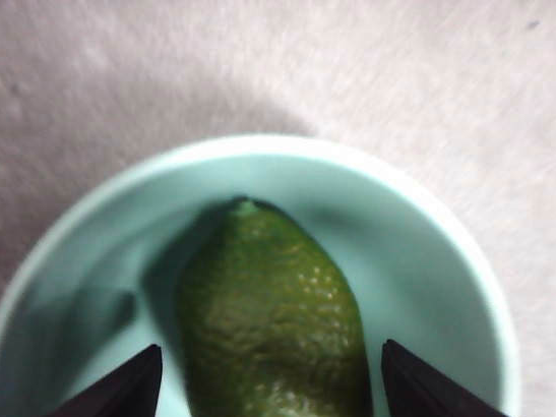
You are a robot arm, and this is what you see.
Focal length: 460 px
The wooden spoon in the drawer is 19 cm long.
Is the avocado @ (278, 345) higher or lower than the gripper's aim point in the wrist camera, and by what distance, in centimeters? 1.2 up
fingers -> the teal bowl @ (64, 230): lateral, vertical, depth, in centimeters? 4.6 to the left, then 3.9 up, then 1.1 back
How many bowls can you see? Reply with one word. One
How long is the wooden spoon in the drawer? 19 cm
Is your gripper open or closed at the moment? It's open
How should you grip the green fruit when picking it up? Gently, to avoid bruising it
